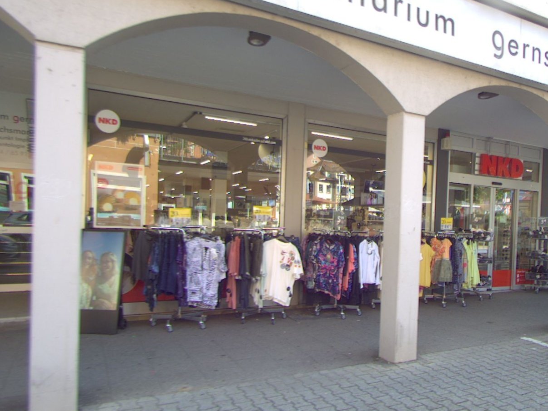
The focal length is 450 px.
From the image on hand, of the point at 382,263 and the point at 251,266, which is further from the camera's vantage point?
the point at 251,266

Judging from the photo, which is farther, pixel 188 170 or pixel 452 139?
pixel 188 170

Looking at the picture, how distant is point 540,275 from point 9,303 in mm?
9873

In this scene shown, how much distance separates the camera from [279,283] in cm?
620

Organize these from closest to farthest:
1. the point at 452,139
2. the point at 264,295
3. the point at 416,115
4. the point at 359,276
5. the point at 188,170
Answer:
the point at 416,115, the point at 264,295, the point at 359,276, the point at 452,139, the point at 188,170

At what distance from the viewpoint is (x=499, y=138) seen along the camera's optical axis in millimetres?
9487

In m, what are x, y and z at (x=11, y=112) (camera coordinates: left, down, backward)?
(4.28, -1.45, -7.99)

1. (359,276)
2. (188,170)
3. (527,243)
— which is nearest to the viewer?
(359,276)

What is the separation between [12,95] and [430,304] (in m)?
7.79

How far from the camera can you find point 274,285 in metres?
6.20

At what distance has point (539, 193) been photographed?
10033 millimetres

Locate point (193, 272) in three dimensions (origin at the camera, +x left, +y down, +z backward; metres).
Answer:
(1.01, 0.83, -5.83)

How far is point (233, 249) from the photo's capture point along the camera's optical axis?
603cm

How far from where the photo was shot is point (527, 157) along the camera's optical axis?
9909 millimetres

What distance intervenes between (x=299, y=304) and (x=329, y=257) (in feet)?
4.11

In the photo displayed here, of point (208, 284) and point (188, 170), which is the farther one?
point (188, 170)

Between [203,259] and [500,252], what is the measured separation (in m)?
7.99

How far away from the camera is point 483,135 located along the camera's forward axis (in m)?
9.35

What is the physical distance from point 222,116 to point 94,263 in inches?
120

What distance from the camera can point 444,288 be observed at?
8.84 meters

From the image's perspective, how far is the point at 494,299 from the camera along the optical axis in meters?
7.99

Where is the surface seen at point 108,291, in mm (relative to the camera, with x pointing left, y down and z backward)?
(2046, 1036, -5796)

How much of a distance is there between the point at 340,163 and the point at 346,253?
708 centimetres
